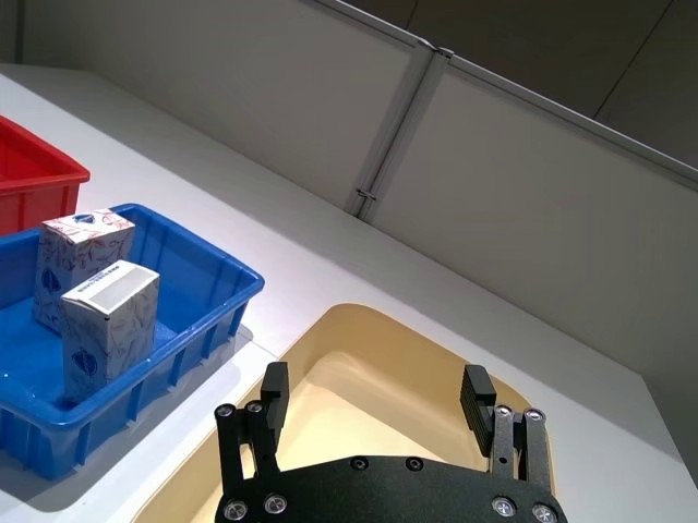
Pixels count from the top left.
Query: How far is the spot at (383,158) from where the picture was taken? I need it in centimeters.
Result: 87.4
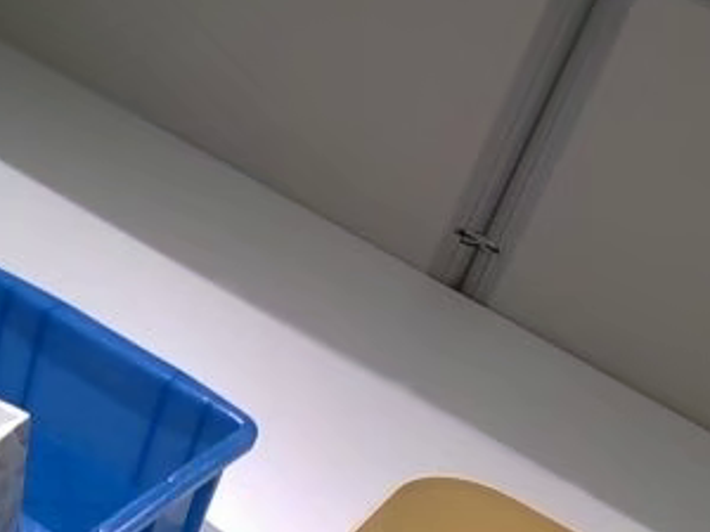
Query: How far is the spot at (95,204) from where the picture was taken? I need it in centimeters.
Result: 79.5
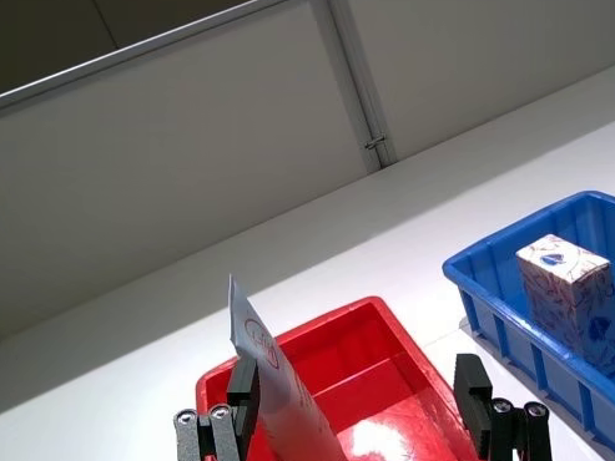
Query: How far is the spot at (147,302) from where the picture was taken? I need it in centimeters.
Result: 80.2
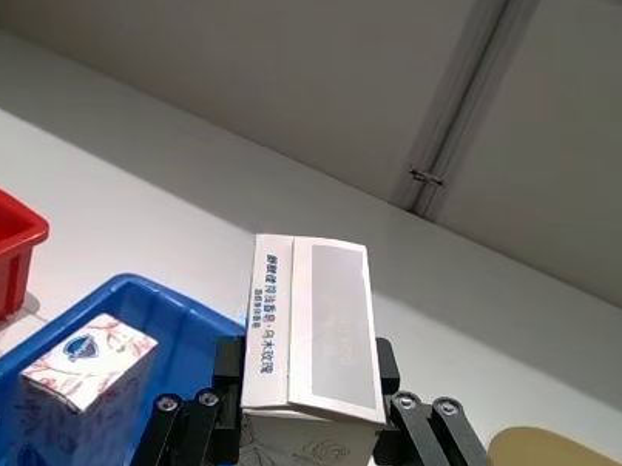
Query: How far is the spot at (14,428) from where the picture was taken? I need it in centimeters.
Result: 27.5
